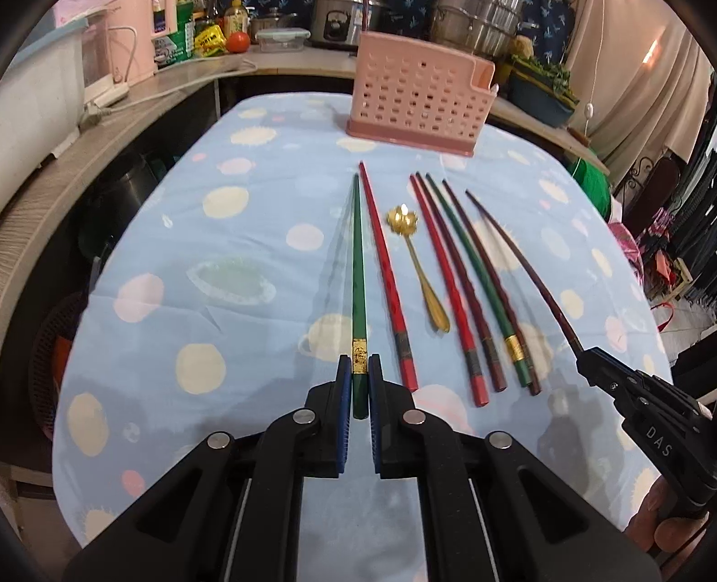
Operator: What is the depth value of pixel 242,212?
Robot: 0.222 m
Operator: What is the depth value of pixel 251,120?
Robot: 0.332 m
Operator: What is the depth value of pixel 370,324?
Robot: 0.182 m
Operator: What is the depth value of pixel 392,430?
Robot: 0.074 m
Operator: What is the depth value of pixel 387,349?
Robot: 0.173 m
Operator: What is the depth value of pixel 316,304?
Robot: 0.184 m
